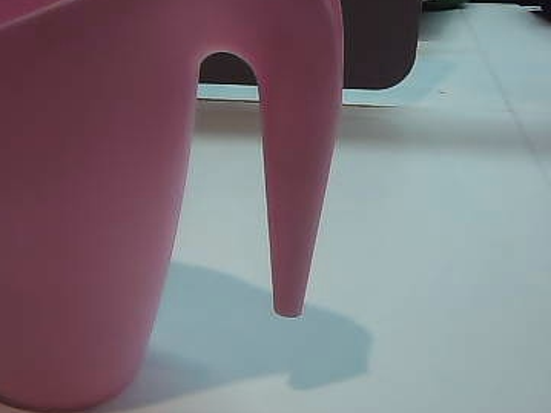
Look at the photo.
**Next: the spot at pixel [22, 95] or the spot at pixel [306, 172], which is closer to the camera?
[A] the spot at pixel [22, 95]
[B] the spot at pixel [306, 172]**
A

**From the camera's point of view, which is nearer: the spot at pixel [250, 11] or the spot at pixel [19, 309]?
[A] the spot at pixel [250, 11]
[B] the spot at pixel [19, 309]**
A

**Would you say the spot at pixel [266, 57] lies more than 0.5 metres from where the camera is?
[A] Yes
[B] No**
B

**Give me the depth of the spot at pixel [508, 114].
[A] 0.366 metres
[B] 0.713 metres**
B

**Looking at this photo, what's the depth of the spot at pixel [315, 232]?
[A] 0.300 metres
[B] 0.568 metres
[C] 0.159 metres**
A

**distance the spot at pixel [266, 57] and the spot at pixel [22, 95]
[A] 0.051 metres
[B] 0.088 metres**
B

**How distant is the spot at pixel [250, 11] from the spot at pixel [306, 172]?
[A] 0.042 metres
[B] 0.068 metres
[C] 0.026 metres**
B

